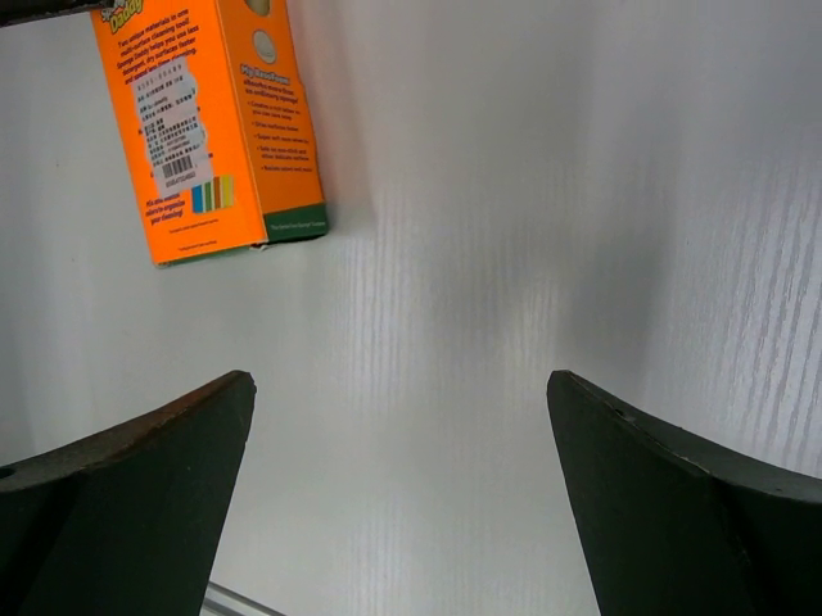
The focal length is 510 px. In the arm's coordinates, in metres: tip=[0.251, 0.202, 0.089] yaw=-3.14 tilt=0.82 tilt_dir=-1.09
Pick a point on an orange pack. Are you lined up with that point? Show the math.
Orange pack: at (201, 73)
Where the gripper would land if lowered vertically: (479, 332)
Offset right in the image ≈ -0.102 m
Offset up in the image ≈ 0.104 m
Image right, in the arm's axes = (cos(yaw), sin(yaw)) = (cos(-3.14), sin(-3.14)) = (-1.000, -0.002)
Image up, in the arm's axes = (-sin(yaw), cos(yaw)) = (0.002, -1.000)
Move = offset right · image right + offset up · image up = -0.102 · (-1.000, -0.002) + 0.104 · (0.002, -1.000) = (0.102, -0.104) m
New position = tip + move = (0.251, 0.202) + (0.102, -0.104) = (0.353, 0.098) m
Length of the move = √(0.102² + (-0.104)²) = 0.146 m
Lined up (within 0.02 m)? 0.146 ≥ 0.02, so no
